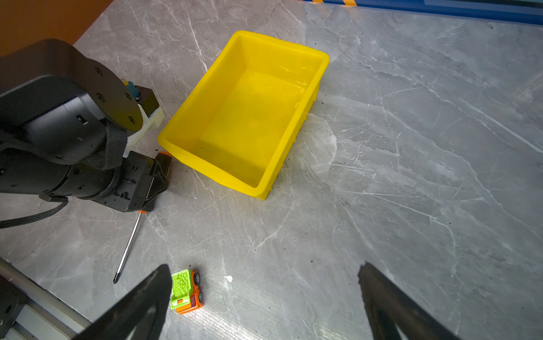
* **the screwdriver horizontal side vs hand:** left
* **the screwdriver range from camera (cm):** 29.5
